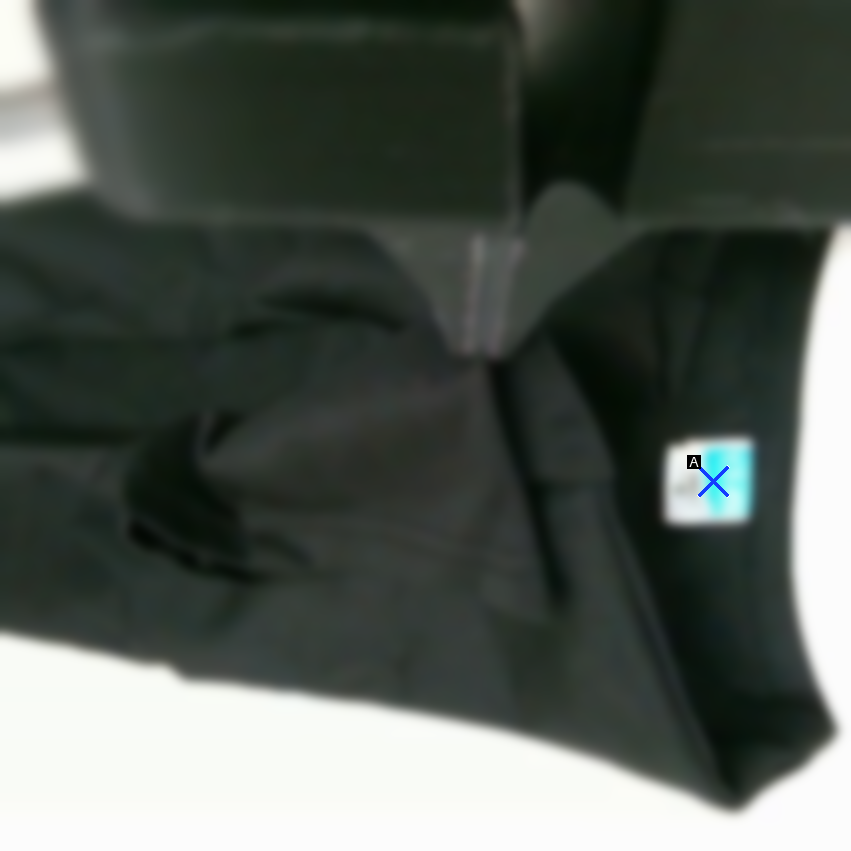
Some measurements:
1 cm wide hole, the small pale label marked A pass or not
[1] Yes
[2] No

[2] No

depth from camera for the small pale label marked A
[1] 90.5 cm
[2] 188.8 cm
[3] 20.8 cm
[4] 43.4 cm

[3] 20.8 cm

